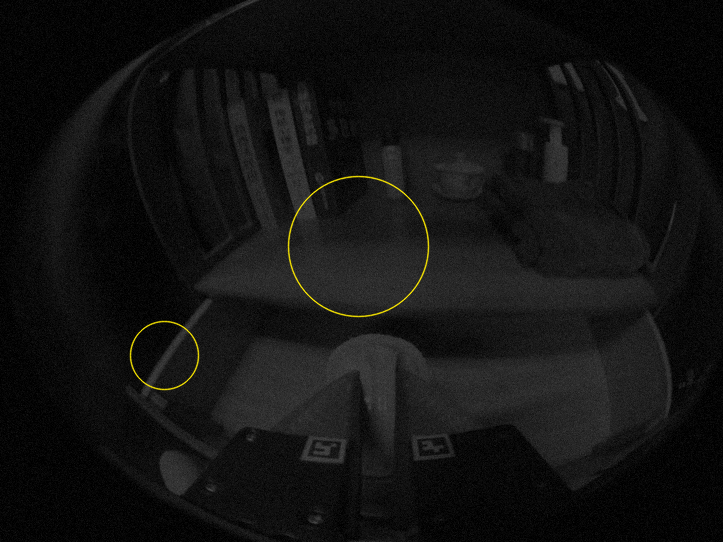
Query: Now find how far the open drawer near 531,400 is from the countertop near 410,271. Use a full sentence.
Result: The open drawer near 531,400 lies at a distance from the countertop near 410,271 of about 20.9 cm.
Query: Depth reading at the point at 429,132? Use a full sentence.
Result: The estimated depth of the point at 429,132 from the camera is 38.0 cm.
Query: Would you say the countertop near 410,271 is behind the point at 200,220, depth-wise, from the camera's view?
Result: nope
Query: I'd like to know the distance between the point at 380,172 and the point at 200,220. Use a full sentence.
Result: The segment joining the point at 380,172 and the point at 200,220 has a length of 47.5 cm.
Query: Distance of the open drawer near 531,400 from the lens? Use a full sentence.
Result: The camera depth at the open drawer near 531,400 is 17.9 cm.
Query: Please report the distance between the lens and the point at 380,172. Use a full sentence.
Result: In this image, the depth of the point at 380,172 is roughly 45.8 cm.
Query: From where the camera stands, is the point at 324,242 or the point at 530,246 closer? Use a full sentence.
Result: Comparing the point at 324,242 with the point at 530,246, the nearer to the camera is the point at 530,246.
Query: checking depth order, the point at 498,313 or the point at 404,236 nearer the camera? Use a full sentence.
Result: Of the point at 498,313 and the point at 404,236, nearest the camera position is the point at 498,313.
